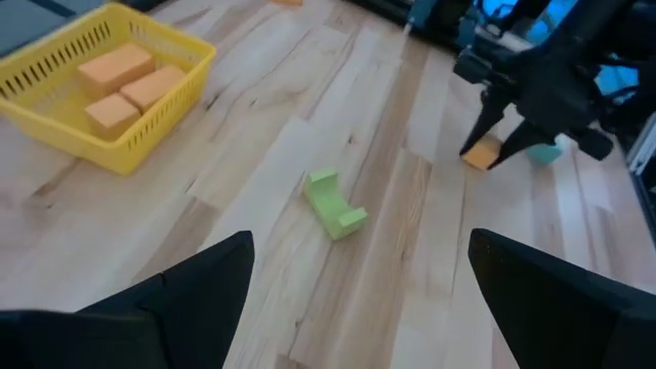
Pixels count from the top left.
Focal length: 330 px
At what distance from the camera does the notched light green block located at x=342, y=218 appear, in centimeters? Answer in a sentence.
The z-distance from the camera to the notched light green block located at x=342, y=218 is 28.9 centimeters.
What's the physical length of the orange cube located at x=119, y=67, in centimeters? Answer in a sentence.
The real-world length of the orange cube located at x=119, y=67 comes to approximately 6.5 centimeters.
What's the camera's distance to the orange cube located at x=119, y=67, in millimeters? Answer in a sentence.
The orange cube located at x=119, y=67 sits 310 millimeters from the camera.
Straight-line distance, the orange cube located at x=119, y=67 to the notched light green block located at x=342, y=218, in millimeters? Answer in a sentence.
The distance from the orange cube located at x=119, y=67 to the notched light green block located at x=342, y=218 is 253 millimeters.
